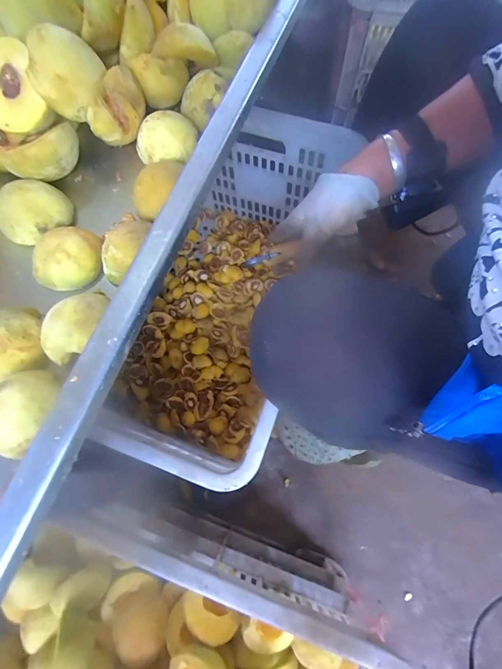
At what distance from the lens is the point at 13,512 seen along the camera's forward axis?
176 millimetres

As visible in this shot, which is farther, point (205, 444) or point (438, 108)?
point (205, 444)

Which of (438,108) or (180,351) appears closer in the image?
(438,108)

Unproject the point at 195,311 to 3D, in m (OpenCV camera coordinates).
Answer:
(-0.109, -0.046, 0.644)

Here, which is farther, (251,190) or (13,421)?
(251,190)

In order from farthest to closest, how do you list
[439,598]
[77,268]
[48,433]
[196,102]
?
[439,598]
[196,102]
[77,268]
[48,433]

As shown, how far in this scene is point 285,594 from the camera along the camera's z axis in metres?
0.369

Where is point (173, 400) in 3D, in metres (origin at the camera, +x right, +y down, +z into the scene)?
(-0.136, 0.116, 0.576)

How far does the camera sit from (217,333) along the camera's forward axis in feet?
2.074

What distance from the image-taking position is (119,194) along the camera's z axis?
0.322m

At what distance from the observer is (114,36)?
30.1 centimetres

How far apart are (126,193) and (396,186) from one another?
10.87 inches

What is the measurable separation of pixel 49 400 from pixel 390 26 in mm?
835

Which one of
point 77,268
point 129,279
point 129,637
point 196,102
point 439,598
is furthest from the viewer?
point 439,598

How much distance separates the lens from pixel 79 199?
12.71 inches

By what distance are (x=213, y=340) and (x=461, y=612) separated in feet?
1.931

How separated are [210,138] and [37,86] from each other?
0.153m

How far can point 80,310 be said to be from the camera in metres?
0.238

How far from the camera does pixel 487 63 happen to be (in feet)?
0.985

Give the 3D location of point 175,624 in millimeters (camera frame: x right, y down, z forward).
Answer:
(-87, 335, 380)

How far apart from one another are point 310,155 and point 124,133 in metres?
0.326

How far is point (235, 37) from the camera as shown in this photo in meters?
0.332

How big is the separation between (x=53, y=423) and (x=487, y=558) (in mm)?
683
